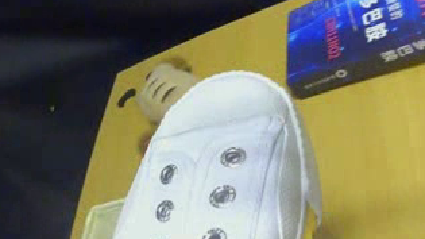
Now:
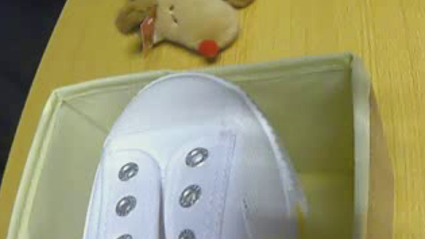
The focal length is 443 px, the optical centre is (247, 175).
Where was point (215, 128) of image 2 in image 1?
moved
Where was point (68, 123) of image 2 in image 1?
[103, 230]
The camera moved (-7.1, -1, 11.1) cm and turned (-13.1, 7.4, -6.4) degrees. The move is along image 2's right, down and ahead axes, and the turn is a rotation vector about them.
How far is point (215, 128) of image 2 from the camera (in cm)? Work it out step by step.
In image 1: it moved, so can't triangulate
Estimated depth ≈ 16.1 cm
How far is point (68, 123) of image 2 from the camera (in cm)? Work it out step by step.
In image 1: (103, 230)
Lens distortion: too large to triangulate
Estimated depth ≈ 26.8 cm
